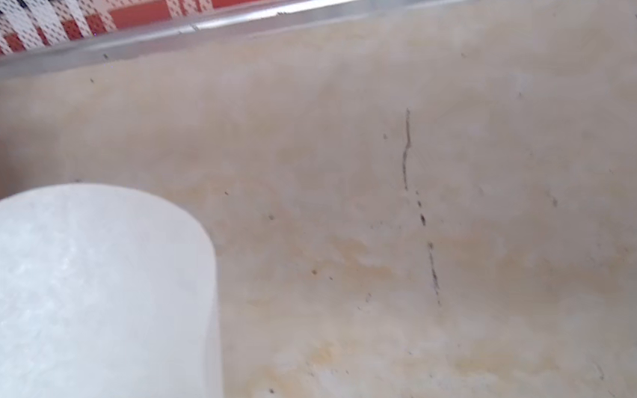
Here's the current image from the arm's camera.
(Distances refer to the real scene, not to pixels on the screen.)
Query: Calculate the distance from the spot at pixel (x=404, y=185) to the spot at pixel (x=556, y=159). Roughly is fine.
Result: That's roughly 10 cm.
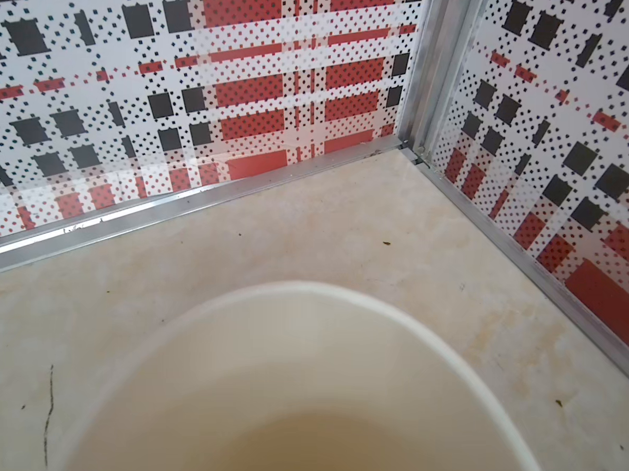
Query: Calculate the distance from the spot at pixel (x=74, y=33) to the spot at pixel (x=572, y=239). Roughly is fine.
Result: That's roughly 46 cm.
